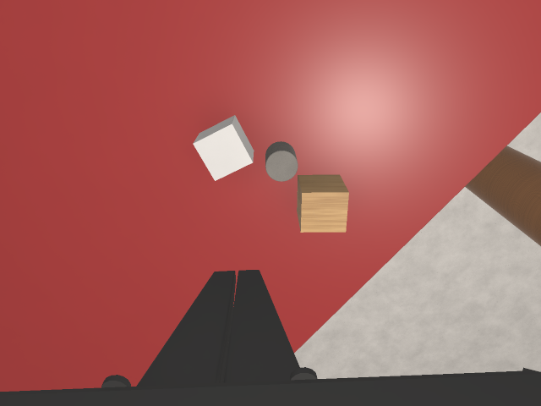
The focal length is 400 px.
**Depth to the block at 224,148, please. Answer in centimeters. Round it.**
About 38 centimetres

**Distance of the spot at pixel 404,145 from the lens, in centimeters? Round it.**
About 42 centimetres

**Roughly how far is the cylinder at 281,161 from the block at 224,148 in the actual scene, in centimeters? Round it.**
About 6 centimetres

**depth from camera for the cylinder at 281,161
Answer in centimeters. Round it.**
About 39 centimetres

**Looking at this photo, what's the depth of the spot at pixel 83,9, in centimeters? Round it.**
About 37 centimetres

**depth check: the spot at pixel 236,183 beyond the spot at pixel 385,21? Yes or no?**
Yes

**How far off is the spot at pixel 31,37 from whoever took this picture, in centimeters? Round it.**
About 38 centimetres

